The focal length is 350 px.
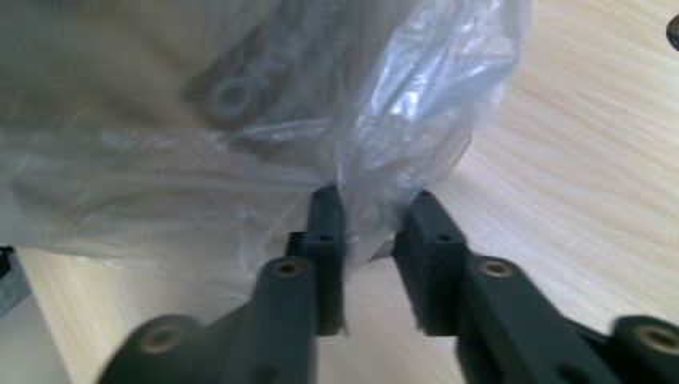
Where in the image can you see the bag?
[377,160]

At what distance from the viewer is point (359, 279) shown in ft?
0.807

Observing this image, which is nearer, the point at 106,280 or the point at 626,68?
the point at 626,68

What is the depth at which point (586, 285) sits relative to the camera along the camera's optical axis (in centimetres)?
21.2

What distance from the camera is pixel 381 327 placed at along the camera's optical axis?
23.2cm

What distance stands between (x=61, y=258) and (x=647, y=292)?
0.448 metres

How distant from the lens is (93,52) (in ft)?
0.777

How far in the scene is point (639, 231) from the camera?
0.711 feet

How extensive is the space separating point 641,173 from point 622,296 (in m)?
0.084

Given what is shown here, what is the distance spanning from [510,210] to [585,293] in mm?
66

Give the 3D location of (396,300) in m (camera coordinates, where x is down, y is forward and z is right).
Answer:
(0.074, 0.236, 0.039)

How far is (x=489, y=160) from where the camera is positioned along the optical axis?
0.838 feet

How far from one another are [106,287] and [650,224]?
15.88 inches

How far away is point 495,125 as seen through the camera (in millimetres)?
264

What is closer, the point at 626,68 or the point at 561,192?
the point at 561,192

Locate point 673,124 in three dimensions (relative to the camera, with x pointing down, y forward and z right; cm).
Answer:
(-4.6, 23.6, 22.8)

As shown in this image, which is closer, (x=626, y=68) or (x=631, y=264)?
(x=631, y=264)

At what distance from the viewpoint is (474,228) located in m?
0.240
